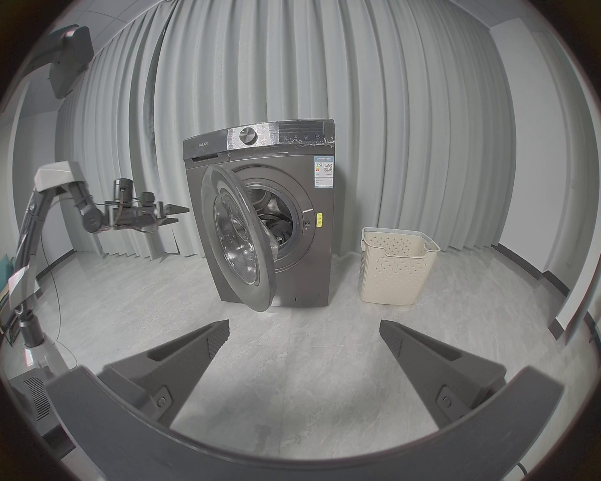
Is the floor seen at [325, 389] out past 20cm from the camera?
yes

Check if the drum seen at [279, 216] is closer to camera than point [308, 186].
no

Estimate the camera's range to point [185, 329]. (in cm)
65.6cm

Estimate the camera's range to point [346, 179]. (in cm)
102.8cm

What is the depth value of point [327, 146], in cm?
49.6cm

What's the z-distance of point [199, 286] from the camera, in cm?
97.3cm

